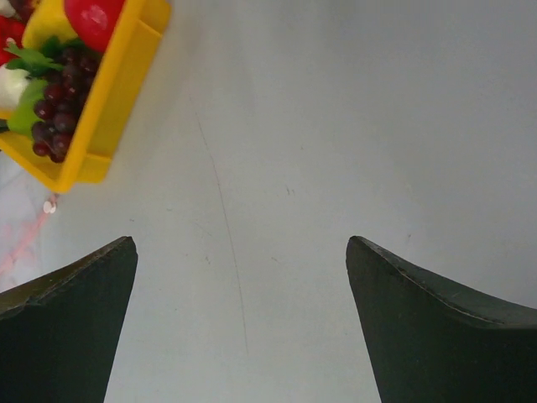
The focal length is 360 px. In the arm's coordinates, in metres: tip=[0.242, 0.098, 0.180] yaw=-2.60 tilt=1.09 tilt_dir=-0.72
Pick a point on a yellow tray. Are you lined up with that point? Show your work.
Yellow tray: pixel (143, 18)
Where the gripper would land, going straight down: (348, 245)
Offset right in the image ≈ -0.187 m
Offset up in the image ≈ 0.234 m
Image right, in the arm's axes = (cos(yaw), sin(yaw)) = (cos(-2.60), sin(-2.60)) = (-0.857, -0.516)
Image up, in the arm's axes = (-sin(yaw), cos(yaw)) = (0.516, -0.857)
Move = offset right × image right + offset up × image up = -0.187 × (-0.857, -0.516) + 0.234 × (0.516, -0.857) = (0.281, -0.104) m
Goal = tip + move = (0.242, 0.098) + (0.281, -0.104) = (0.523, -0.006) m
Distance to move = √(0.281² + (-0.104)²) = 0.300 m
Lined up (within 0.02 m)? 0.300 ≥ 0.02, so no
